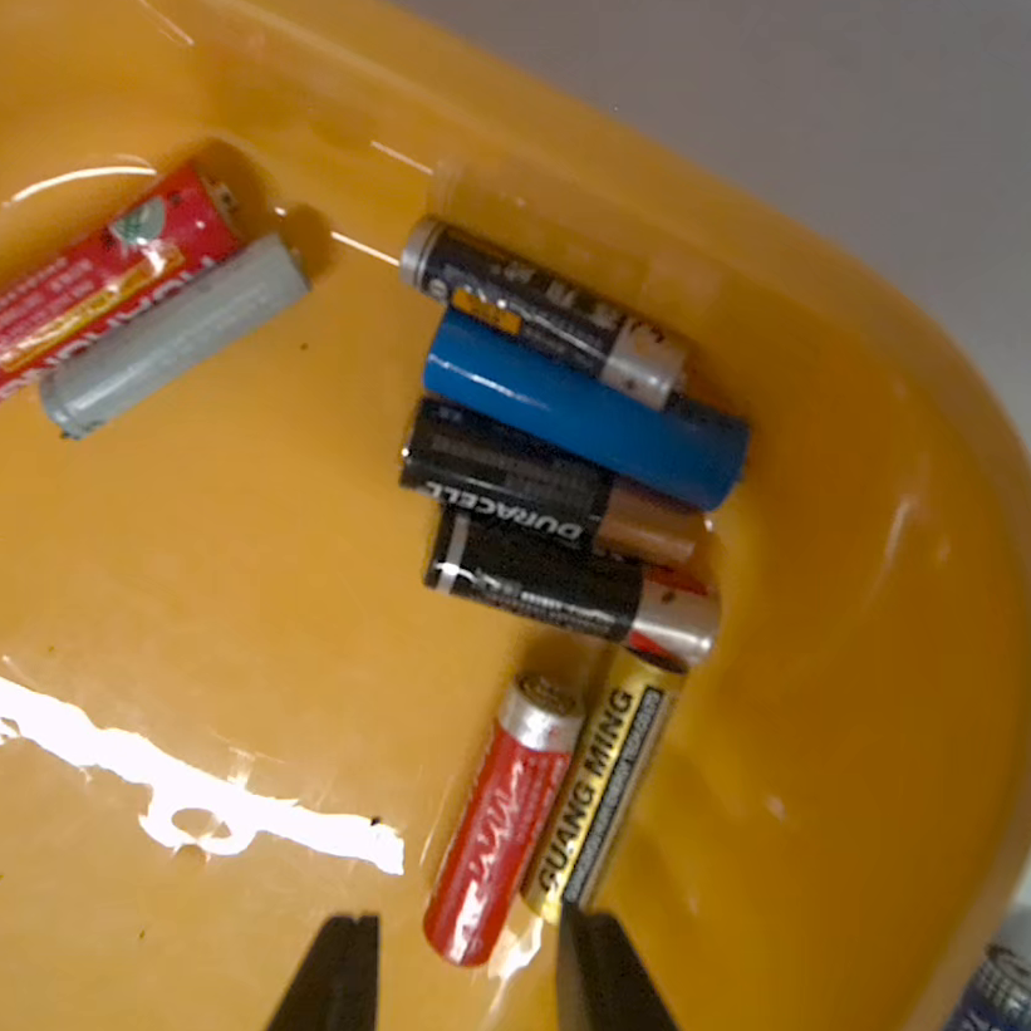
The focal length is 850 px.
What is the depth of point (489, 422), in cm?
12.7
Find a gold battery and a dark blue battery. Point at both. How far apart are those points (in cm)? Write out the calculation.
Gold battery: pixel (638, 690), depth ≈ 14.2 cm
Dark blue battery: pixel (990, 1030), depth ≈ 16.1 cm
Difference in the image plane ≈ 9.7 cm
Depth difference = 16.1 - 14.2 = 1.9 cm
Total distance = sqrt(difference in the image plane^2 + depth difference^2) = sqrt(9.7^2 + 1.9^2) = 9.9 cm
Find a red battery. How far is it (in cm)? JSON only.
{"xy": [145, 255], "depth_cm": 12.1}
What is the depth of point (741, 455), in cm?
12.8
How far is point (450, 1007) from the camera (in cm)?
16.1
